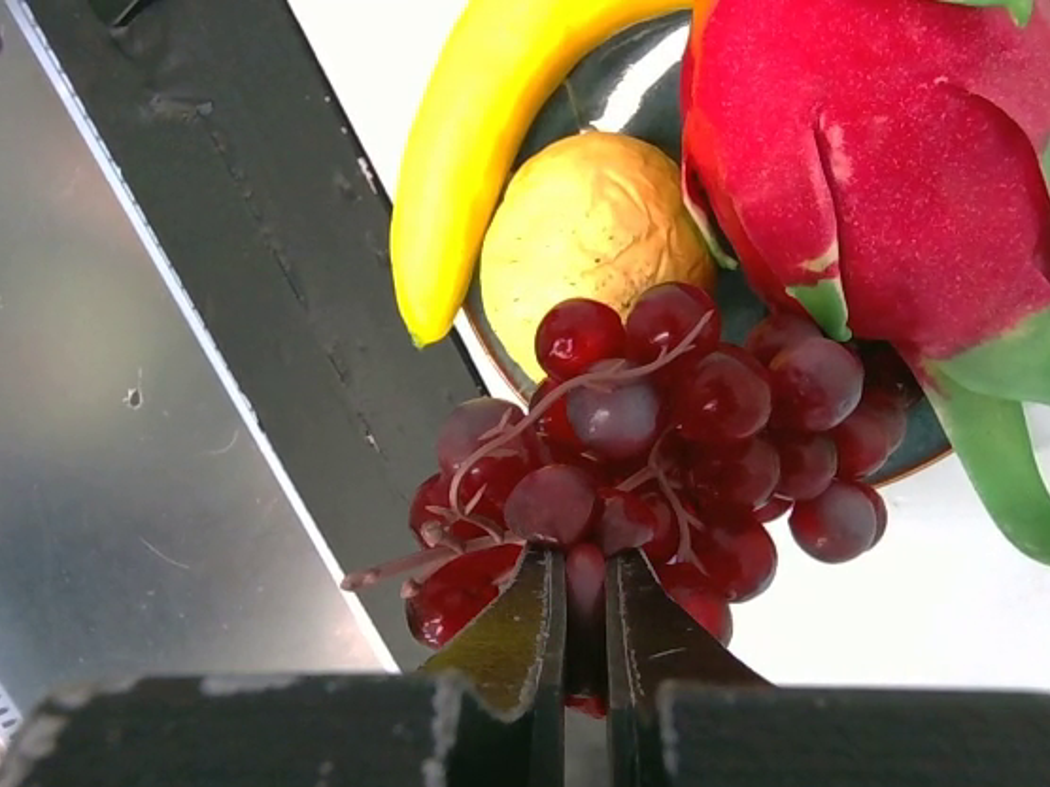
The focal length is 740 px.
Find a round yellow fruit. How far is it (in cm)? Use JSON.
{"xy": [592, 221], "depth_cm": 20.6}
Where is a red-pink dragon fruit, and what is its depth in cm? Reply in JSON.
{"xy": [905, 168], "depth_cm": 15.1}
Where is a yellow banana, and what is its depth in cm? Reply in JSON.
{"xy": [510, 48], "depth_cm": 21.4}
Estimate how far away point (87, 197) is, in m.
0.35
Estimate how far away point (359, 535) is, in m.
0.36
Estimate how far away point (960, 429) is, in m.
0.21
